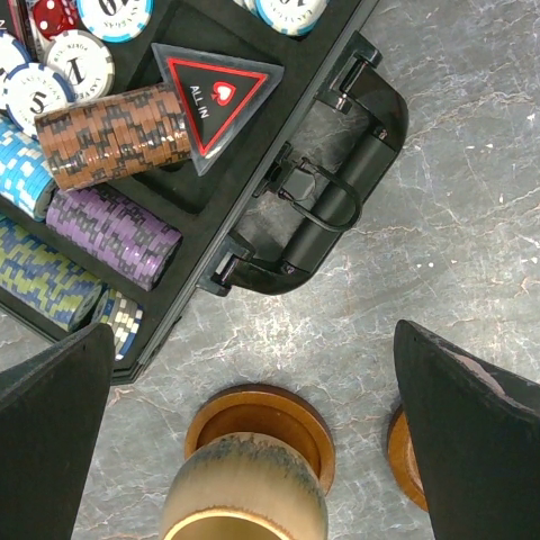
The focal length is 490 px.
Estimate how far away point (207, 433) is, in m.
0.34
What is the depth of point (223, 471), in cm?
28.0
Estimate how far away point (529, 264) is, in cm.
29.6
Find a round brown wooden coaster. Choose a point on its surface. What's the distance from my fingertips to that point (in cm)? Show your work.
Where the fingertips would meet: pixel (251, 332), depth ~ 14.9 cm
Round brown wooden coaster: pixel (254, 407), depth ~ 33.8 cm
Forward = object depth - fingertip depth = 33.8 - 14.9 = 18.9 cm
Right of the fingertips ~ 0.0 cm
Down from the fingertips ~ 7.6 cm
Distance = sqrt(forward**2 + right**2 + down**2) = sqrt(18.9**2 + 0.0**2 + 7.6**2) = 20.4 cm
